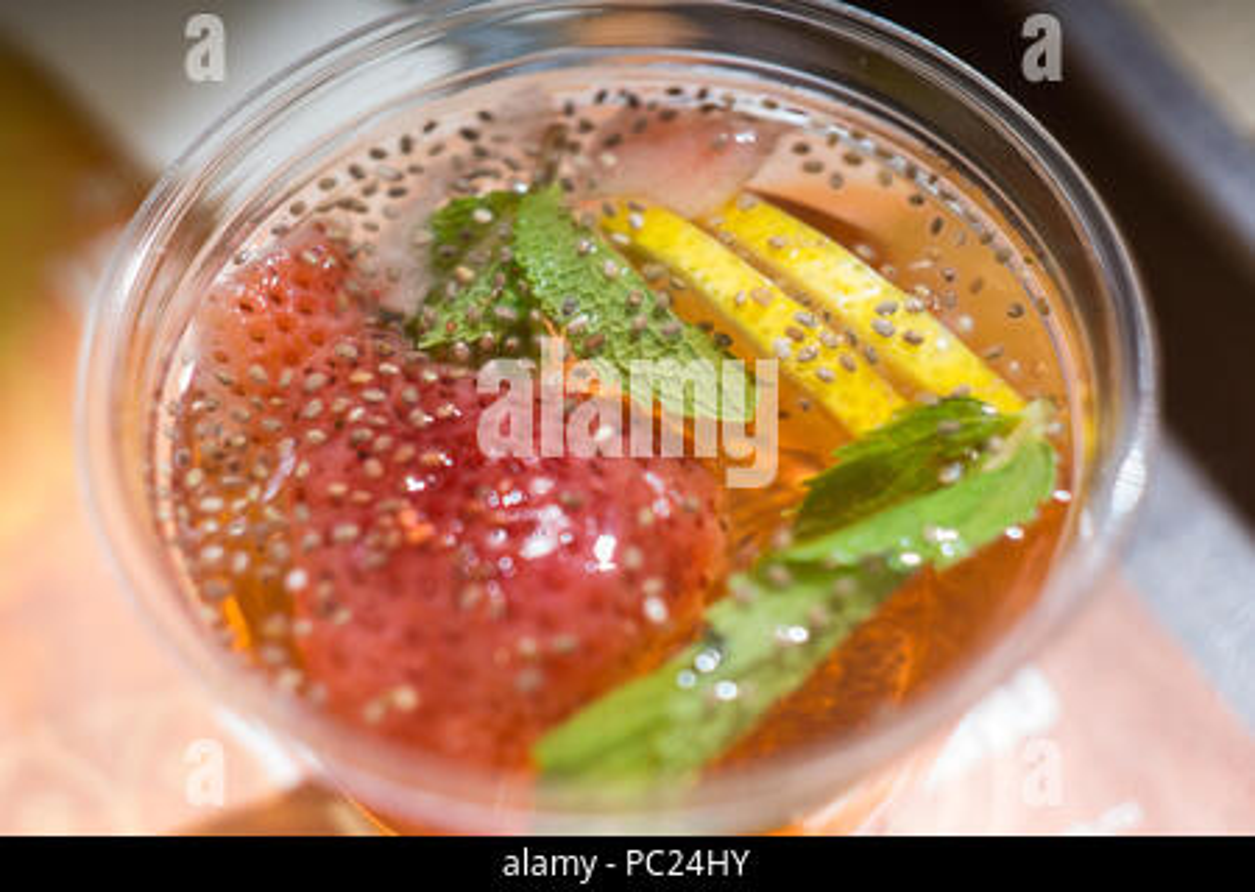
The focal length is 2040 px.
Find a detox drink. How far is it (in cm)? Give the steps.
Pixel: (620, 427)
Opposite edges: (151, 461), (1080, 394)
Span in pixels = √((1080 − 151)² + (461 − 394)²) = 931 px
True span ≈ 7.7 cm
Distance = focal length × true span ÷ span in pixels = 2040 × 7.7 ÷ 931 = 16.9 cm
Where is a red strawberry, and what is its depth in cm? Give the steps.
Pixel: (453, 544)
Opposite edges: (218, 411), (653, 662)
Span in pixels = √((653 − 218)² + (662 − 411)²) = 502 px
True span ≈ 4.0 cm
Distance = focal length × true span ÷ span in pixels = 2040 × 4.0 ÷ 502 = 16.3 cm
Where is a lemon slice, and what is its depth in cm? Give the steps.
Pixel: (860, 302)
Opposite edges: (726, 204), (1016, 411)
Span in pixels = √((1016 − 726)² + (411 − 204)²) = 356 px
True span ≈ 3.1 cm
Distance = focal length × true span ÷ span in pixels = 2040 × 3.1 ÷ 356 = 17.8 cm
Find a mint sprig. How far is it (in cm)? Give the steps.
Pixel: (790, 620)
Opposite edges: (545, 776), (1041, 441)
Span in pixels = √((1041 − 545)² + (776 − 441)²) = 599 px
True span ≈ 4.6 cm
Distance = focal length × true span ÷ span in pixels = 2040 × 4.6 ÷ 599 = 15.7 cm
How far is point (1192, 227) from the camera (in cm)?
22.4
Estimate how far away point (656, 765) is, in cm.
15.1
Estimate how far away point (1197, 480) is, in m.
0.224
